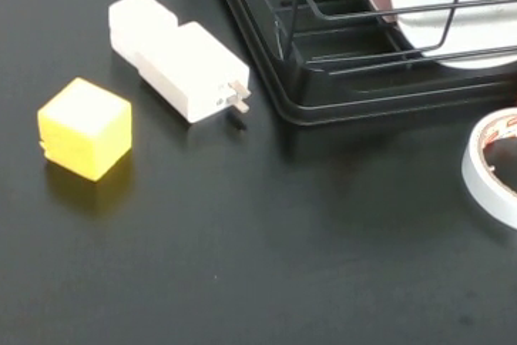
Jaw opening for the yellow cube at [86, 121]? I need it in cm. Digits only.
=> 5.6
Tell me how far into the scene the yellow cube at [86, 121] sits, measured from the camera. I need it in cm. Digits only.
=> 47.7
